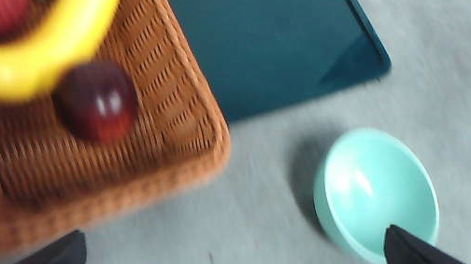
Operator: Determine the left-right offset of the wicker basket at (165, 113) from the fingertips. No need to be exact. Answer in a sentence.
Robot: It comes to 6 cm left.
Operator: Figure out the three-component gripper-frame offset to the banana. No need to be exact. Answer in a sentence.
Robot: Head 14 cm left, 4 cm up and 24 cm forward.
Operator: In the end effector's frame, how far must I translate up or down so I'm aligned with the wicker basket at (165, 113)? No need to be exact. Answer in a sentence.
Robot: The up/down move of the end effector in its own frame that lines it up with the wicker basket at (165, 113) is 4 cm down.
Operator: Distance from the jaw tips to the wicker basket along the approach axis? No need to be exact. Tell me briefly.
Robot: Around 25 cm to go.
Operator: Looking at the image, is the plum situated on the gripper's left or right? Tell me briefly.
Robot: Easy: left.
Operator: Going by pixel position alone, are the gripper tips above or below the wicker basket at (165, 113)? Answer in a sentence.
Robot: In the camera image, the gripper tips are below the wicker basket at (165, 113).
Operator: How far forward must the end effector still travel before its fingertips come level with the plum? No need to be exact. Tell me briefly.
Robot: 18 cm forward.
